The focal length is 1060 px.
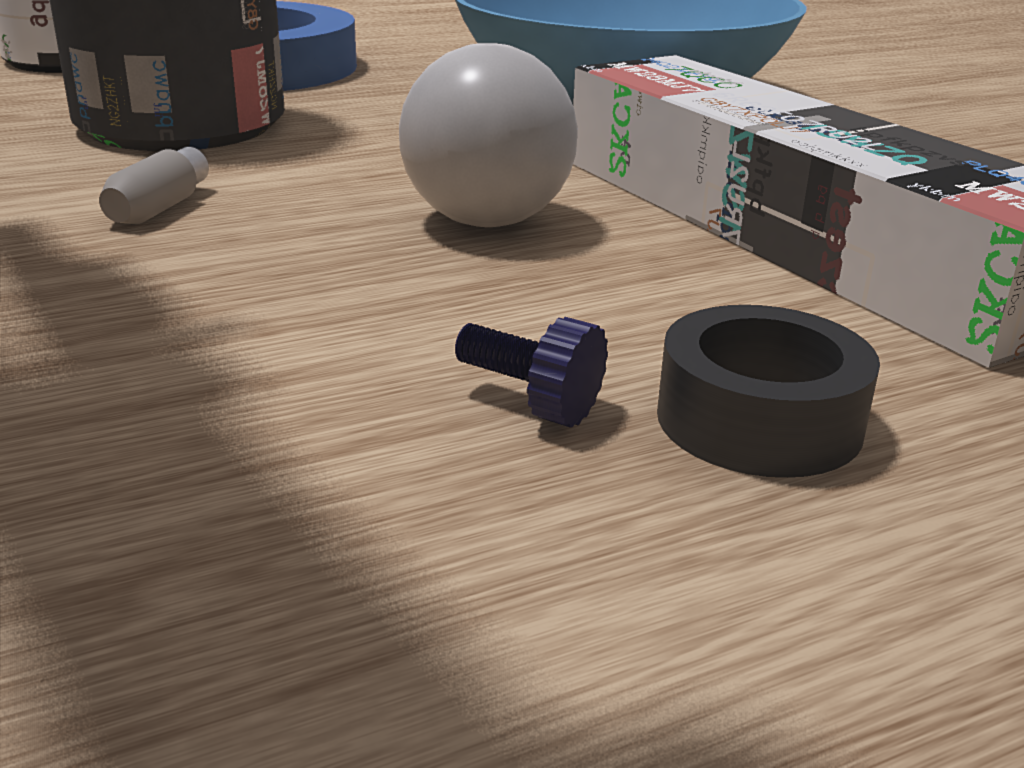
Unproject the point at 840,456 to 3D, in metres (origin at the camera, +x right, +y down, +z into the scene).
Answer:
(0.071, 0.016, 0.230)

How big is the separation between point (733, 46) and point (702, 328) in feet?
0.766

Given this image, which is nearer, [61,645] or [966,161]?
[61,645]

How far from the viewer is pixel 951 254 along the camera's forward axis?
0.905 feet

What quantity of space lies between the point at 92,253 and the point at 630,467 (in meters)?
0.193

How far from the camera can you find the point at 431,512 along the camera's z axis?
21.4 cm

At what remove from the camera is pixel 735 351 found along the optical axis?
0.257m

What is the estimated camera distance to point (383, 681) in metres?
0.173

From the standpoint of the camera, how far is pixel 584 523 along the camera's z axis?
8.34 inches

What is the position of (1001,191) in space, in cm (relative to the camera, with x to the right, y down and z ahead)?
(12.9, -5.1, 28.1)

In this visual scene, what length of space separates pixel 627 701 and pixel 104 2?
13.26 inches

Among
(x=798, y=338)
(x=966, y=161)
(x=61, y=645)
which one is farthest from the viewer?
(x=966, y=161)

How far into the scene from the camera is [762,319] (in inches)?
9.99

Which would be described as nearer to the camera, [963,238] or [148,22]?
[963,238]

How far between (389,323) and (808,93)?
0.333 m

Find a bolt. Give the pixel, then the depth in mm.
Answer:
(547, 365), 232 mm

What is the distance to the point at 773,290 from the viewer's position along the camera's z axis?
31.6cm

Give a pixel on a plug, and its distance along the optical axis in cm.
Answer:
(152, 185), 34.6 cm

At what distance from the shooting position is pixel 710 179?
350 millimetres
